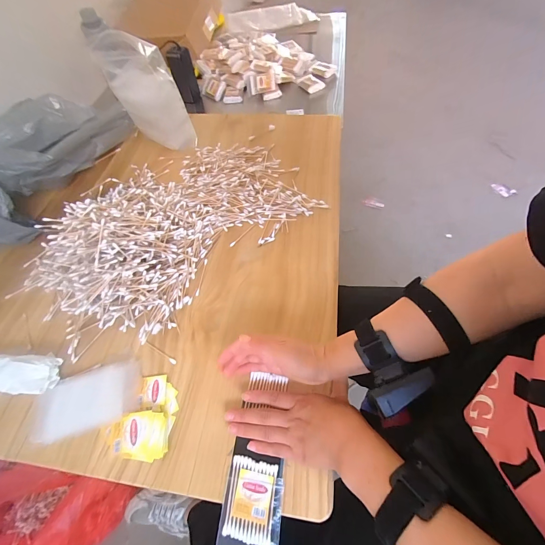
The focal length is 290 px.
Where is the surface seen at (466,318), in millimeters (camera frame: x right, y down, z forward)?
(187, 45, 276)

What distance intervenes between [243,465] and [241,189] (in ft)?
1.540

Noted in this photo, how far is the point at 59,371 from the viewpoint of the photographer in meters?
0.412

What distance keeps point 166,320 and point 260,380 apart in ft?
0.563

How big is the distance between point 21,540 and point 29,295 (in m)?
0.616

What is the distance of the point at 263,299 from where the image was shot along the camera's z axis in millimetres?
449

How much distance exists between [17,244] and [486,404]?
0.731 meters

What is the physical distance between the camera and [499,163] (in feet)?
5.598

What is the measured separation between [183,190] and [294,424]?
18.79 inches

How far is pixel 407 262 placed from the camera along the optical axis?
106.4 centimetres

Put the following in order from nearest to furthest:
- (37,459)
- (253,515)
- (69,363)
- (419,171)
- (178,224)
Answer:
(253,515), (37,459), (69,363), (178,224), (419,171)

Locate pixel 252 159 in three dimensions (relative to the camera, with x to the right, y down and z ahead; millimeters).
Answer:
(-45, -254, 640)

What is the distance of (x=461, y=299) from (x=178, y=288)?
0.385 m

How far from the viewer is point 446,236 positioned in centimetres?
115.6

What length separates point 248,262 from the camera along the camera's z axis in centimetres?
49.6

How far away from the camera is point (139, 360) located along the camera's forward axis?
409 millimetres

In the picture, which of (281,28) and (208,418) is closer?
(208,418)

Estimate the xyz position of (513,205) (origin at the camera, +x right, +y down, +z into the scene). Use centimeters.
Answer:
(101.7, -28.1, 120.3)

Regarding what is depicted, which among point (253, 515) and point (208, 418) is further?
point (208, 418)

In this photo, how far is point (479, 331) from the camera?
275mm

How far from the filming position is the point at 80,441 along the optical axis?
36.6 cm

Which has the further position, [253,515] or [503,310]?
[253,515]

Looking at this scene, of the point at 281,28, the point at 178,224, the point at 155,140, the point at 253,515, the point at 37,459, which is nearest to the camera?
the point at 253,515
